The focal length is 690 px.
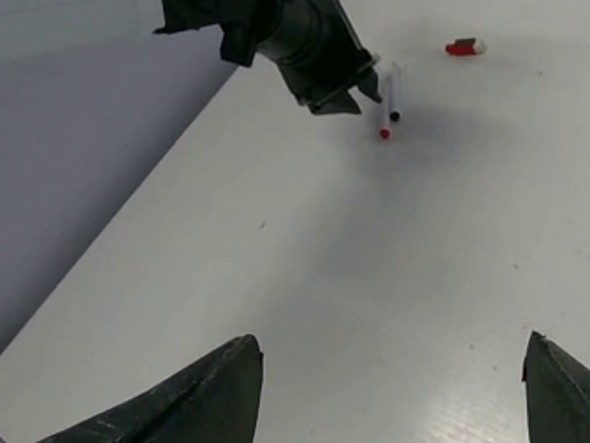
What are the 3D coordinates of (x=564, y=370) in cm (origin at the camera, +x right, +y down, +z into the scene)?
(4.6, 2.5, 11.1)

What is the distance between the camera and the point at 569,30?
0.65 m

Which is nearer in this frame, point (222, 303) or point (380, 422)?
point (380, 422)

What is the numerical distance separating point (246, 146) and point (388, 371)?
361 millimetres

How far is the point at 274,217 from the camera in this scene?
2.334 feet

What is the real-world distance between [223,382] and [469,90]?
1.980ft

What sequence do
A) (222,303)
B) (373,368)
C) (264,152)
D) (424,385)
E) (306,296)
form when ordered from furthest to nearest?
(264,152) → (222,303) → (306,296) → (373,368) → (424,385)

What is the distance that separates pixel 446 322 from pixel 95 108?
0.51 m

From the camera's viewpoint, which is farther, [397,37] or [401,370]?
[397,37]

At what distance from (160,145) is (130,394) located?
349mm

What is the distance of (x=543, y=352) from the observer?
124 mm

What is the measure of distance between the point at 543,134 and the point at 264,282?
29.1 centimetres

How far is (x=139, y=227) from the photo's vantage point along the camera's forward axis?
0.82 meters

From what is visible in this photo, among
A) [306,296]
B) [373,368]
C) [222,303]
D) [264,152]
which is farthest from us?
[264,152]

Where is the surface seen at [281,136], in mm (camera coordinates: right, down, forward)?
(-12, -94, 787)

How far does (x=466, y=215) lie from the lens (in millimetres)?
585

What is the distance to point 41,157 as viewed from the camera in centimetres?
81.6

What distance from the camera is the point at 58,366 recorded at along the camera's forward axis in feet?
2.45

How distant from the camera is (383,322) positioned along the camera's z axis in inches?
22.22

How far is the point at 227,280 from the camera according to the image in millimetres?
692

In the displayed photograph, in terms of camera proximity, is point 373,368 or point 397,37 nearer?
point 373,368

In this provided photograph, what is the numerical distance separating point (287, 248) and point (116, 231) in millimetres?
254

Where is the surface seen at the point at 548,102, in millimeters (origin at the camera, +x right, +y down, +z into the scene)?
(231, -110, 612)
